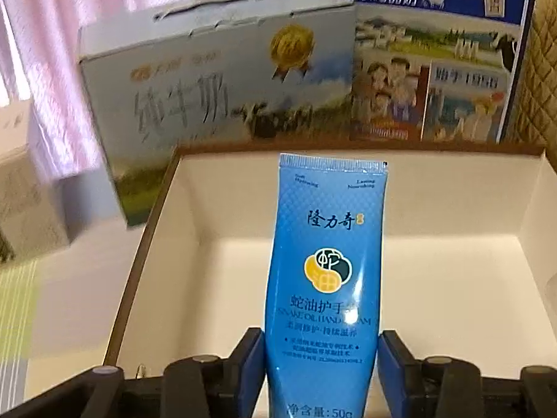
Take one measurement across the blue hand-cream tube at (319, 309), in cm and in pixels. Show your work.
Actual size ≈ 3.7 cm
Edge pixels: (265, 307), (377, 313)
Size in the image = √((377 − 265)² + (313 − 307)²) = 112 px
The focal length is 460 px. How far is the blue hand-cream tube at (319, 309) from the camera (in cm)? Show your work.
Distance from the camera = focal length × actual size / size in the image = 460 × 3.7 / 112 = 15.2 cm
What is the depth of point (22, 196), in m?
0.385
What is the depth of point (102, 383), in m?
0.085
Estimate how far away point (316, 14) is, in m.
0.408
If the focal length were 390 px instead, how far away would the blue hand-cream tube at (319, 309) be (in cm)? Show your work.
Distance from the camera = focal length × actual size / size in the image = 390 × 3.7 / 112 = 12.9 cm
